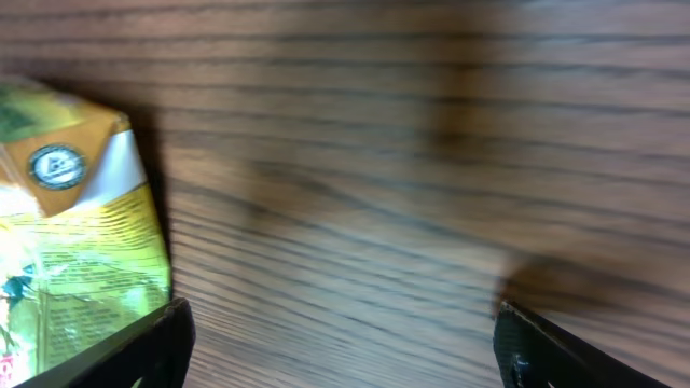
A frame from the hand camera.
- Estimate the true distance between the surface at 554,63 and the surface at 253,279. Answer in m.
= 0.106
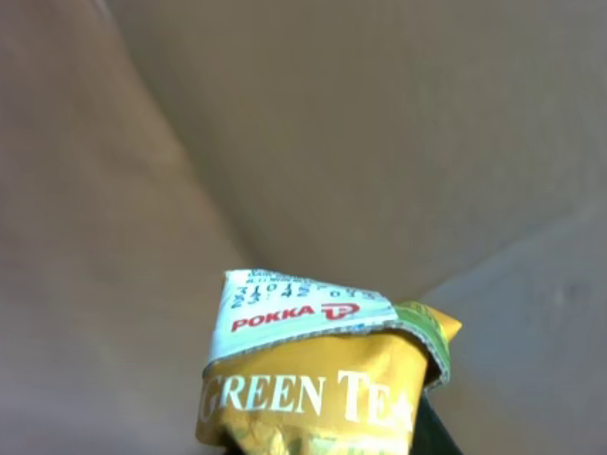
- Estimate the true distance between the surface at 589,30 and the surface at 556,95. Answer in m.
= 0.037
